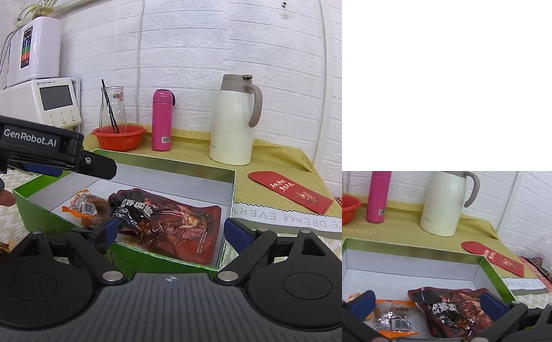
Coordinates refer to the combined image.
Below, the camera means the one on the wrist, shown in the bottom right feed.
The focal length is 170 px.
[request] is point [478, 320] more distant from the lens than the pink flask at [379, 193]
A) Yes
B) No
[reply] B
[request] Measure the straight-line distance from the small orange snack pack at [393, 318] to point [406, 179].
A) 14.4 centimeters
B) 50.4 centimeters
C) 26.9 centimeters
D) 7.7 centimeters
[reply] B
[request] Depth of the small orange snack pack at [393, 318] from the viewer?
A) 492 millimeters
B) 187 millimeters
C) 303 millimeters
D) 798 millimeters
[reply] B
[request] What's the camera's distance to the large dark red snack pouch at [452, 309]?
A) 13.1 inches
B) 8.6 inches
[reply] B
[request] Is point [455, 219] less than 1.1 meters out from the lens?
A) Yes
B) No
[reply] A
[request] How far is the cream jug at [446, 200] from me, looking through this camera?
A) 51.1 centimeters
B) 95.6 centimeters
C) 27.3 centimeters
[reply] A
